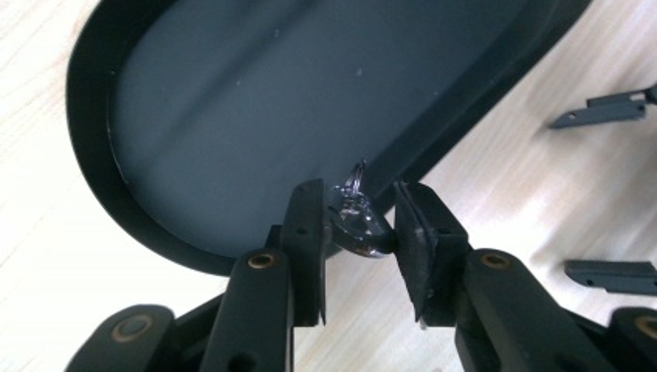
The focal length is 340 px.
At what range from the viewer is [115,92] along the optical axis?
169 mm

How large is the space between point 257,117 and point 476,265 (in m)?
0.140

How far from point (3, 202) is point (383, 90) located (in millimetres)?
202

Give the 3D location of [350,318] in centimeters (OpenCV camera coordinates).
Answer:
(1.3, 7.5, 19.0)

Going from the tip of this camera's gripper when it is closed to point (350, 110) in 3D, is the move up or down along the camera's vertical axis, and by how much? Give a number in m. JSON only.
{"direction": "up", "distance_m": 0.049}

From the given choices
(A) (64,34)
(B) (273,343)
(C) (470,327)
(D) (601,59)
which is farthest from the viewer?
(D) (601,59)

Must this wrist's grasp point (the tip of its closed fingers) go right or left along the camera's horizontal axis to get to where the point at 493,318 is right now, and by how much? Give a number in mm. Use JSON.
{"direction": "right", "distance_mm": 19}

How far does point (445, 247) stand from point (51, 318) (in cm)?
20.0

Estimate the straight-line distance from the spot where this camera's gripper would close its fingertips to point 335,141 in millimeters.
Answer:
79

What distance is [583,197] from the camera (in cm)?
20.6

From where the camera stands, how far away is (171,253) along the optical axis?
0.156 meters

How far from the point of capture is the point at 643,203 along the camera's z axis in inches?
8.37

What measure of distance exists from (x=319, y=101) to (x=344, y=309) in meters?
0.116

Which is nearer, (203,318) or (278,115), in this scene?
(203,318)

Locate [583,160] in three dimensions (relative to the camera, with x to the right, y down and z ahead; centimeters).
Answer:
(15.7, -1.6, 20.5)

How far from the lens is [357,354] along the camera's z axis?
0.629 feet

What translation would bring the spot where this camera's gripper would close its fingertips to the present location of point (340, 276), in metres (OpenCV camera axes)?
(-0.003, 0.043, 0.075)

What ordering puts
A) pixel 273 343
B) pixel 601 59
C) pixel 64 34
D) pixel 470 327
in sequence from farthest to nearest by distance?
pixel 601 59 → pixel 64 34 → pixel 470 327 → pixel 273 343

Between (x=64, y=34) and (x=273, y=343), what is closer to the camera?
(x=273, y=343)

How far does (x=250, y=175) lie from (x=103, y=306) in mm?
102

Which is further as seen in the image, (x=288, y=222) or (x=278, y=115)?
(x=278, y=115)

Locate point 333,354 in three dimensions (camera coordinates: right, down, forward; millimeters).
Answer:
(3, 95, 190)

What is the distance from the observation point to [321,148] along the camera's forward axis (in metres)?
0.184

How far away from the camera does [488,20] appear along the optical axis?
193 mm

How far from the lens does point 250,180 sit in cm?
18.0

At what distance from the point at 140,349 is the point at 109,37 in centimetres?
15.9

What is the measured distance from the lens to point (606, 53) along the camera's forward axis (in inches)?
8.04
